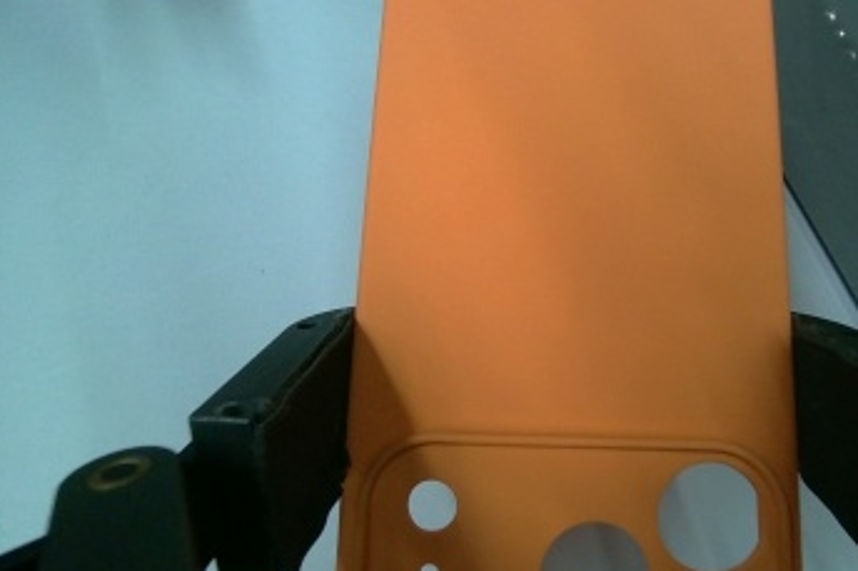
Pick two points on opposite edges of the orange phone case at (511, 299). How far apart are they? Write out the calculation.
True span ≈ 6.5 cm
Endpoints: (360, 299), (786, 299)
Span in the image = 786 - 360 = 426 px
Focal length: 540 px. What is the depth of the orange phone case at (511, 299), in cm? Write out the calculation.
Distance = focal length × true span / span in the image = 540 × 6.5 / 426 = 8.2 cm
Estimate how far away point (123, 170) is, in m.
0.167
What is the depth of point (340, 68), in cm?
17.2
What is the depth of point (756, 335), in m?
0.081
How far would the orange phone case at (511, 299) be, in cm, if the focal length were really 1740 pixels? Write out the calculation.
Distance = focal length × true span / span in the image = 1740 × 6.5 / 426 = 26.5 cm
